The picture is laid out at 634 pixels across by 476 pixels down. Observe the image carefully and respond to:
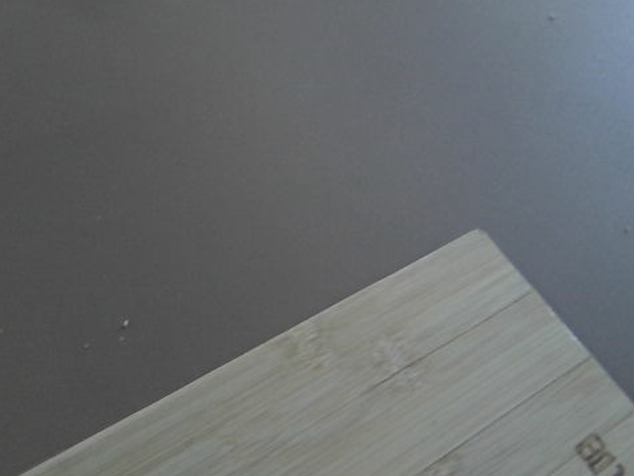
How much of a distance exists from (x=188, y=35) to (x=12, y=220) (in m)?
0.133

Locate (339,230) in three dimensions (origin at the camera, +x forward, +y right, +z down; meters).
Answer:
(0.263, 0.010, -0.003)

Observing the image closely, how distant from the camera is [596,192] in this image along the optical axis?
0.283m

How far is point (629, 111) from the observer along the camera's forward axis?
12.35 inches

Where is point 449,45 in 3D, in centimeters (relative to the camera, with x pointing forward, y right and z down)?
(33.4, 7.1, -10.3)

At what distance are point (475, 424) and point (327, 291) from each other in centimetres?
7.7

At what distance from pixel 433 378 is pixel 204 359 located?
8.4 cm

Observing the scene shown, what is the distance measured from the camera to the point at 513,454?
0.648 feet

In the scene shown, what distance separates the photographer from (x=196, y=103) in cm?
30.0

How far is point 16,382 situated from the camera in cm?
21.9

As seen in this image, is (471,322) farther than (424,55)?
No

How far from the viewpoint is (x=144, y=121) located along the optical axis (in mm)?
292

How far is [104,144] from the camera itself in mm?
283

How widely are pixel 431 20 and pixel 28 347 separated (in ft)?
0.855

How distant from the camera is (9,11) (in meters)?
0.331

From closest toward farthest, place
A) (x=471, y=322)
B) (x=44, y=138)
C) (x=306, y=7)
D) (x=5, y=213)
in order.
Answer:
(x=471, y=322) → (x=5, y=213) → (x=44, y=138) → (x=306, y=7)

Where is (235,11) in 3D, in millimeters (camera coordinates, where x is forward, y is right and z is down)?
(340, -44, -122)

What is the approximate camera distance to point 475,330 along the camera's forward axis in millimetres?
222

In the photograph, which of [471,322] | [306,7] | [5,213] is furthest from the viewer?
[306,7]

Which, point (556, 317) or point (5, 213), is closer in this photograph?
point (556, 317)

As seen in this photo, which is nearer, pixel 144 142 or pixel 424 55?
pixel 144 142

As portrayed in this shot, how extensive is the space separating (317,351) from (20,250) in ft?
0.421

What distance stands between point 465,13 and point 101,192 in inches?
8.70
